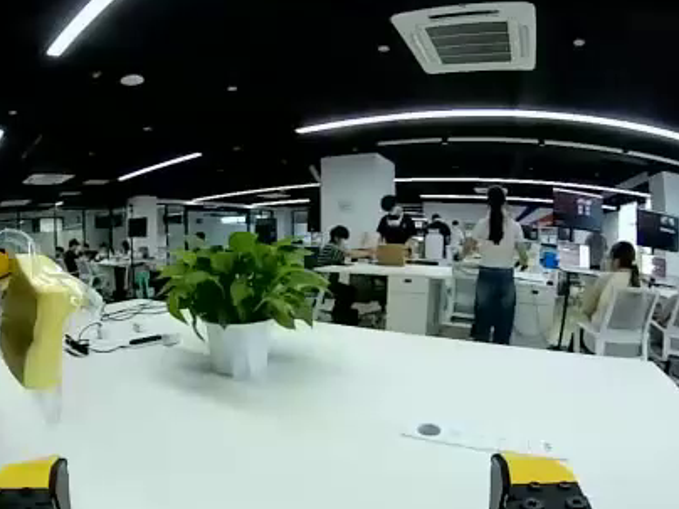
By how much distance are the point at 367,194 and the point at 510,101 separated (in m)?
2.777

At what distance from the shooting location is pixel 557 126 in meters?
3.664

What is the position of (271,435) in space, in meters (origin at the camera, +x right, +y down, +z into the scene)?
(-0.102, 0.286, 0.500)

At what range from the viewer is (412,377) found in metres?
0.779

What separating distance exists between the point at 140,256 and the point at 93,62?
3.690 meters

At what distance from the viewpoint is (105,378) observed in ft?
2.154

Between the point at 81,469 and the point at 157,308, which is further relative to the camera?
the point at 157,308

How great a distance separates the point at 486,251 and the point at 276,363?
7.191 feet

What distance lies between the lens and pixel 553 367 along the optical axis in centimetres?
82.2

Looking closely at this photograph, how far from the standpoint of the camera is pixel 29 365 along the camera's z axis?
16.4 cm

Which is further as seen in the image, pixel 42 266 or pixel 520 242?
pixel 520 242

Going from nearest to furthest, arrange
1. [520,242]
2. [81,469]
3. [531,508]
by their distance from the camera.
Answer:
[531,508]
[81,469]
[520,242]

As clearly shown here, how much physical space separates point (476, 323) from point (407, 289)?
73.9 centimetres

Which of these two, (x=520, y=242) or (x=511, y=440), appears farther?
(x=520, y=242)

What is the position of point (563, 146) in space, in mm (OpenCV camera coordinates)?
(3274, -1643, 4217)

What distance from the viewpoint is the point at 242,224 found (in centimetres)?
590.9

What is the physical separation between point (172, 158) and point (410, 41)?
13.683 feet

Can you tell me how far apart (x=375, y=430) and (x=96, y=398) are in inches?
21.92

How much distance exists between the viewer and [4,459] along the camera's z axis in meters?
0.278

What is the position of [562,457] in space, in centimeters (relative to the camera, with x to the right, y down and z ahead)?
(36.7, 29.0, 40.6)

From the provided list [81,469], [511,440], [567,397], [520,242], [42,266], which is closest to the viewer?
[42,266]

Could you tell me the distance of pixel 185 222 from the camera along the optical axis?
5.683 m

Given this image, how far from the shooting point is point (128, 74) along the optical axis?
2668mm
